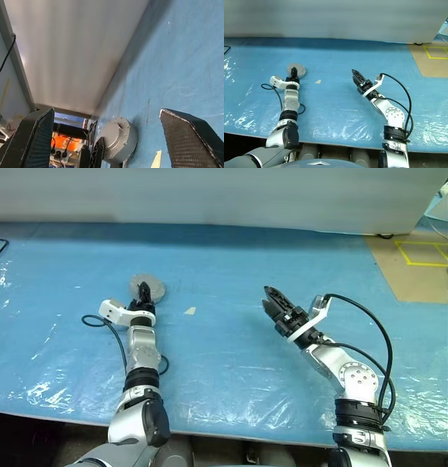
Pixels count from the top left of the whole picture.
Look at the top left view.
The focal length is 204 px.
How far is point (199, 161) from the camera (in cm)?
7.0
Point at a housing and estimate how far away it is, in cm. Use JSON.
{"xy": [119, 138], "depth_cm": 39.2}
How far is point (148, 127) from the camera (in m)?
0.350
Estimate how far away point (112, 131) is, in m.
0.415
